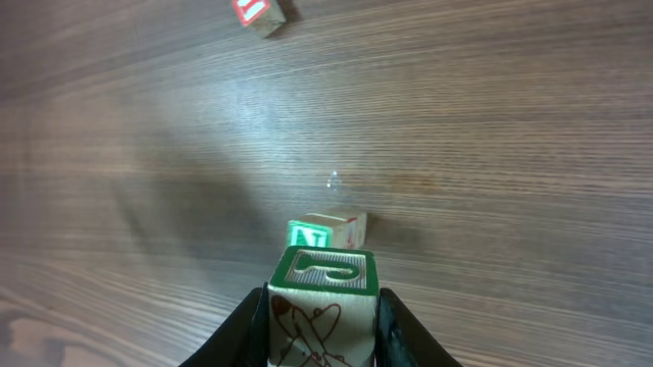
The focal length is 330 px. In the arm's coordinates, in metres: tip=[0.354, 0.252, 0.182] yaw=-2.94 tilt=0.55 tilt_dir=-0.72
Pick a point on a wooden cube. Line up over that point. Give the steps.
Wooden cube: pixel (322, 289)
Where the gripper would land: (322, 304)
Error right in the picture ≈ 0.002 m
Error up in the picture ≈ 0.007 m
Picture right, in the arm's axes = (cos(yaw), sin(yaw)) = (cos(-2.94), sin(-2.94)) = (-0.980, -0.200)
Picture up, in the arm's axes = (-sin(yaw), cos(yaw)) = (0.200, -0.980)
Move = error right · picture right + error up · picture up = 0.002 · (-0.980, -0.200) + 0.007 · (0.200, -0.980) = (-0.001, -0.007) m
Goal = tip + move = (0.354, 0.252) + (-0.001, -0.007) = (0.353, 0.245) m
Length of the move = √((-0.001)² + (-0.007)²) = 0.007 m
Lined up already (within 0.02 m)? 0.007 < 0.02, so yes
